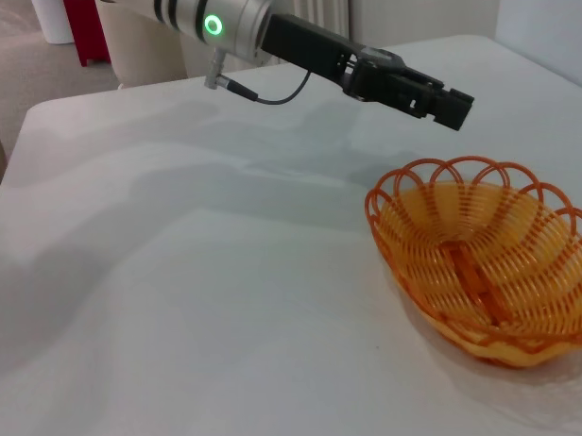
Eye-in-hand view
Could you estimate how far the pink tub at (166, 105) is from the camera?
Pink tub not found.

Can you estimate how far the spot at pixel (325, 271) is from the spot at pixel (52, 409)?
Approx. 0.184 m.

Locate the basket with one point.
(486, 260)

